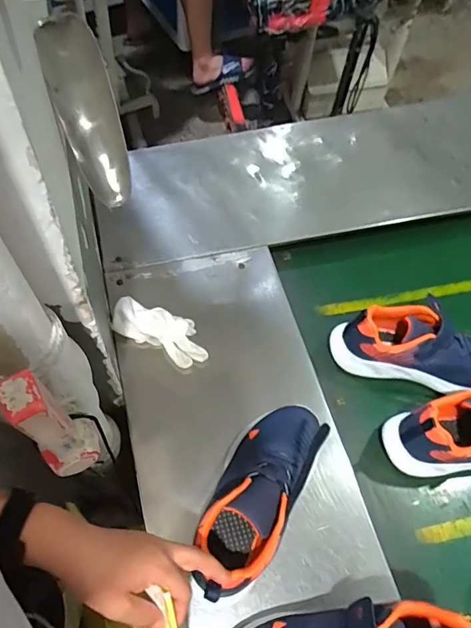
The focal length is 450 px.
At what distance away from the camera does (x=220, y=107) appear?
1.982 m

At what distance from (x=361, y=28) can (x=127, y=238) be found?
2.981ft

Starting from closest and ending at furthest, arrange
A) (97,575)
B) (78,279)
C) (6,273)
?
(6,273), (97,575), (78,279)

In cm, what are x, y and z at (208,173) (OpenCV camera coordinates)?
(-5.7, -25.1, 85.5)

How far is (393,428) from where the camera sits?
2.007 ft

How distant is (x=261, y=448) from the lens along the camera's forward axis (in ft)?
1.703

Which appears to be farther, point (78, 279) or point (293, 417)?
point (293, 417)

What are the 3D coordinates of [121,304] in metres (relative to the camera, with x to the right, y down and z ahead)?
(-0.164, -0.011, 0.623)

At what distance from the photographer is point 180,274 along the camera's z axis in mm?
719

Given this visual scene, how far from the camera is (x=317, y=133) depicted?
93.0 centimetres

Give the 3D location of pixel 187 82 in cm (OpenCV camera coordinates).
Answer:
(-24.0, -103.5, 214.8)

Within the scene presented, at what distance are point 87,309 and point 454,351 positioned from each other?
1.609 feet

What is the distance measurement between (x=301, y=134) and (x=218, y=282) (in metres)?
0.380

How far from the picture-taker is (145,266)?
2.362 feet

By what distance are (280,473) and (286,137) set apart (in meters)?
0.678

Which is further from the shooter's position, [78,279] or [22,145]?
[78,279]

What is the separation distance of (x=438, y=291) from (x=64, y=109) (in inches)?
24.67

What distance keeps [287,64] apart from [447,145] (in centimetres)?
128.7

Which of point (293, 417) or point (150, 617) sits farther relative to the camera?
point (293, 417)

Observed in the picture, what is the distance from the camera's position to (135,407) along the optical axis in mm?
726

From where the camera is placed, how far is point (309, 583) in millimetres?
487

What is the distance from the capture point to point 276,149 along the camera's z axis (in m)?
0.905

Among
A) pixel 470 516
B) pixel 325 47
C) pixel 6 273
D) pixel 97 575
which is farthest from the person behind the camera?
pixel 325 47
